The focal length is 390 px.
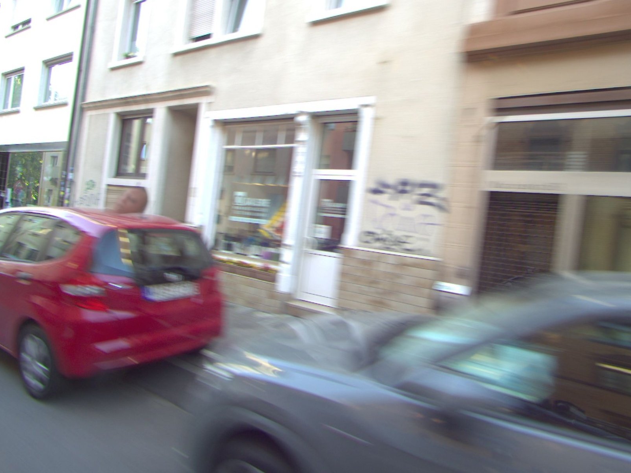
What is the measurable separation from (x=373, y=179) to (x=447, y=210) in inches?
48.4

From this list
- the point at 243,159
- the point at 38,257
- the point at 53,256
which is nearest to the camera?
the point at 53,256

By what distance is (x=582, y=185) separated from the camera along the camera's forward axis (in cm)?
426

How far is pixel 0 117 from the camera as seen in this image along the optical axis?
47.8 feet

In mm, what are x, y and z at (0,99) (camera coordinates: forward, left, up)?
(14911, 11273, 4734)

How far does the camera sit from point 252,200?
9317 mm

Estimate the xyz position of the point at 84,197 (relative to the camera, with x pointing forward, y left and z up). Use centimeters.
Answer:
(1073, 606, 97)

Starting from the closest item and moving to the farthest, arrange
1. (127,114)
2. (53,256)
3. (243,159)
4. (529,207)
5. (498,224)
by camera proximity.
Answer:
(53,256), (529,207), (498,224), (243,159), (127,114)

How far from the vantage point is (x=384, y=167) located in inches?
223

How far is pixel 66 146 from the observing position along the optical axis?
11.5 m

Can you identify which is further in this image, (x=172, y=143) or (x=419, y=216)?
(x=172, y=143)

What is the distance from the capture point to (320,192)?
7.06 meters

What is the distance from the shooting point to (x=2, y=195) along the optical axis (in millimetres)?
14614

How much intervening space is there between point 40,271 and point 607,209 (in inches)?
229

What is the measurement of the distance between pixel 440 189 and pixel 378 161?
105cm

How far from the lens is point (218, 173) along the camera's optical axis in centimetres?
807

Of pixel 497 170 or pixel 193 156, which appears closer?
pixel 497 170

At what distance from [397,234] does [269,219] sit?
3827 millimetres

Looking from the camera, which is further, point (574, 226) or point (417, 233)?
point (417, 233)

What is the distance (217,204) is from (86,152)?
203 inches

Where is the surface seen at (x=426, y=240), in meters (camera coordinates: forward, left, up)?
(5.23, -1.52, -0.05)

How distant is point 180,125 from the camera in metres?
9.23

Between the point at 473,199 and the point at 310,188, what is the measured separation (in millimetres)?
2832
